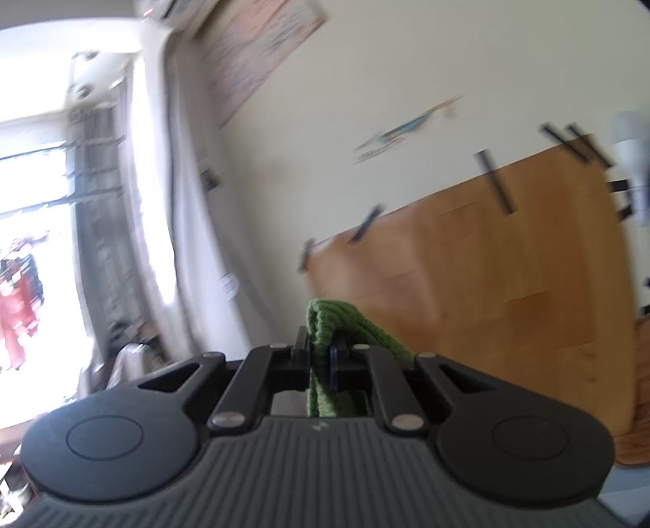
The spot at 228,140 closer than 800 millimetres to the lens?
Nope
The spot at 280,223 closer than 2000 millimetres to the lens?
Yep
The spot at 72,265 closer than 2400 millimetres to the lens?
Yep
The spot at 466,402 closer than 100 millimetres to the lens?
Yep
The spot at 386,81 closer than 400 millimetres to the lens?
Nope
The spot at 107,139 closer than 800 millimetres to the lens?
Nope
